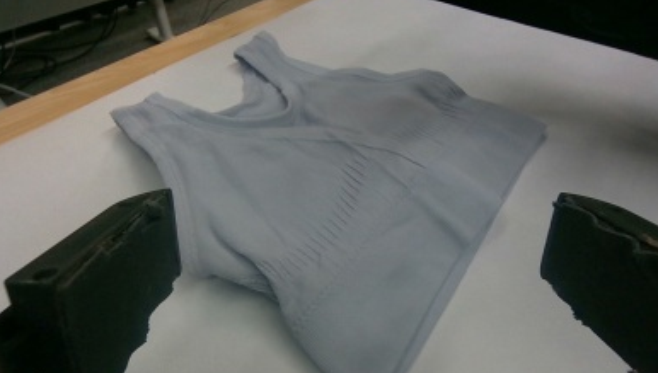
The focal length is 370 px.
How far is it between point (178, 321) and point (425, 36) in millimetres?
451

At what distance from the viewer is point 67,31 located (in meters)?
1.818

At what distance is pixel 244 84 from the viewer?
398 mm

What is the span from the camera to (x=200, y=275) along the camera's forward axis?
22.3 centimetres

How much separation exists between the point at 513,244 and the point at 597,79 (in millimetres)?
288

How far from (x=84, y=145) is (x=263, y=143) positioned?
0.606 feet

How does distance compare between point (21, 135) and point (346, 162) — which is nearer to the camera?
point (346, 162)

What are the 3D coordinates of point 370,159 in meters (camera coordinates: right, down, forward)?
(0.033, -0.022, 0.297)

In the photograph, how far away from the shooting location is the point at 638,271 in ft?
0.213

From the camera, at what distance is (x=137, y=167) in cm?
31.8

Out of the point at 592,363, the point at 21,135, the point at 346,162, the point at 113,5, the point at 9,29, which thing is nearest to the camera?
the point at 592,363

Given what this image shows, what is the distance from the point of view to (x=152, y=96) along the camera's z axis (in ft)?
1.129

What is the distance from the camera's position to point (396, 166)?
0.296m

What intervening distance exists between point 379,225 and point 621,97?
13.00 inches

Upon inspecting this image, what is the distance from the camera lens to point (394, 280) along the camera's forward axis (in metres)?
0.246

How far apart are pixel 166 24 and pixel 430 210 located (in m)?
1.933

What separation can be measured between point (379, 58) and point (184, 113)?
25.1 centimetres

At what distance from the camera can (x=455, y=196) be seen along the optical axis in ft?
0.907

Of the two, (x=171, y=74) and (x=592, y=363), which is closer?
(x=592, y=363)

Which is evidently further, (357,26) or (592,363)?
(357,26)

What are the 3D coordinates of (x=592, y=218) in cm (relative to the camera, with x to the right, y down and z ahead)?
(5.3, 0.7, 7.5)

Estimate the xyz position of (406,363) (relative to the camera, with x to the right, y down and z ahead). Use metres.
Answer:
(0.044, 0.101, 0.210)

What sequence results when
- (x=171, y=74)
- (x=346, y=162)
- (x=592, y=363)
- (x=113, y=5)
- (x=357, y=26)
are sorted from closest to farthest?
(x=592, y=363)
(x=346, y=162)
(x=171, y=74)
(x=357, y=26)
(x=113, y=5)
